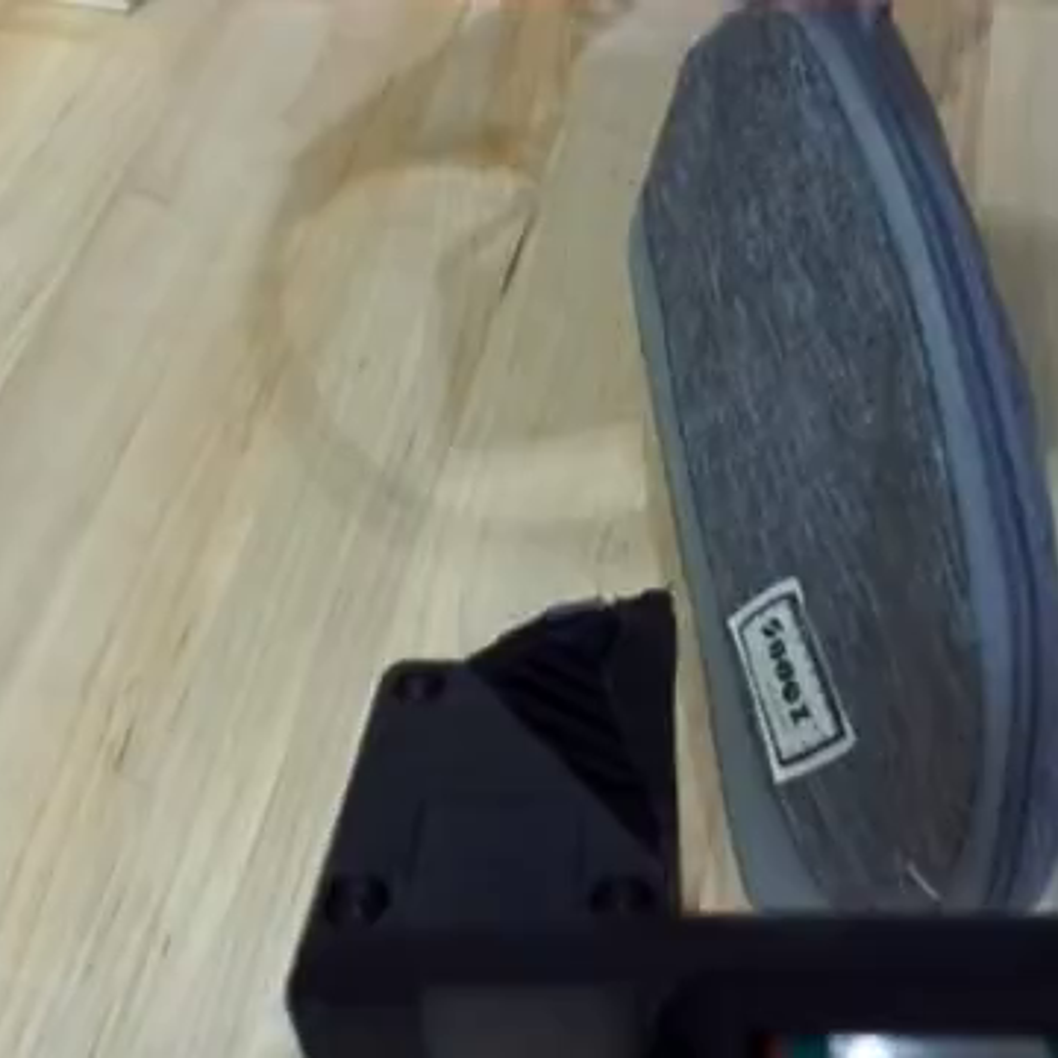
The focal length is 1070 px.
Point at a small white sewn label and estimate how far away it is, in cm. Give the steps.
Position in the image: (809, 736)
Edge pixels: (755, 597), (818, 768)
Apparent size = √((818 - 755)² + (768 - 597)²) = 182 px
Actual size ≈ 3.8 cm
Depth = focal length × actual size / apparent size = 1070 × 3.8 / 182 = 22.3 cm
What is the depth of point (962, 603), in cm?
17.4
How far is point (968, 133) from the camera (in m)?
0.345
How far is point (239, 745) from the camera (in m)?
0.263
